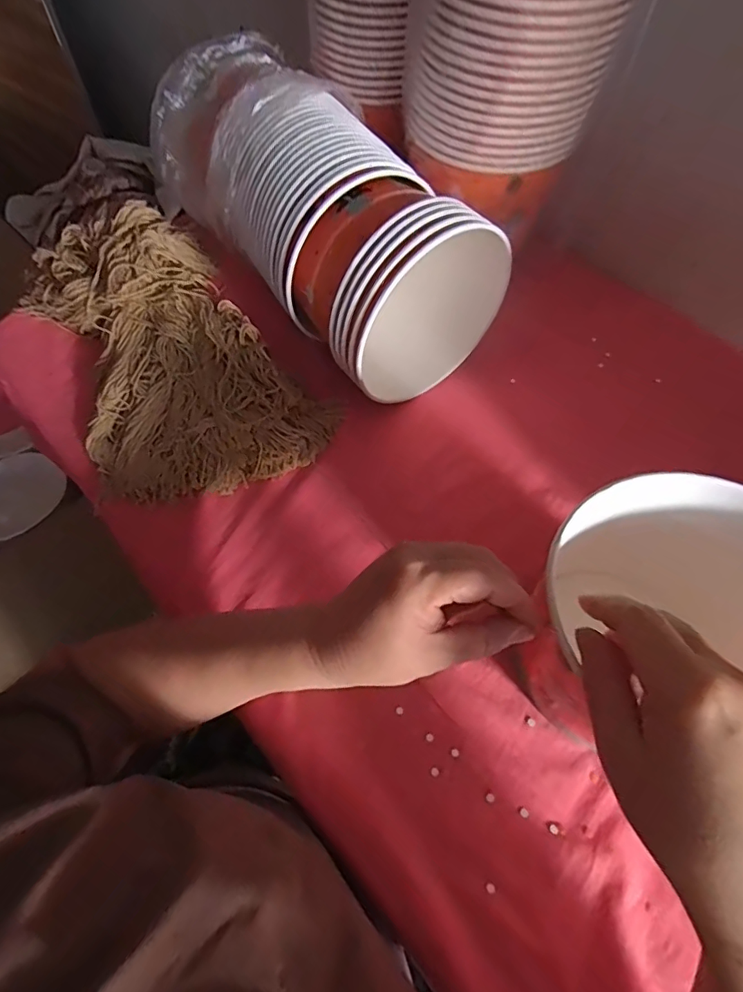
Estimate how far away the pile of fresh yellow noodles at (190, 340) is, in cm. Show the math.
Endpoints: (69, 222), (278, 477)
Real size ≈ 33.7 cm
Size in the image = √((278 - 69)² + (477 - 222)²) = 330 px
Focal length ≈ 490 px
Depth = focal length · real size / size in the image = 490 · 33.7 / 330 = 50.0 cm
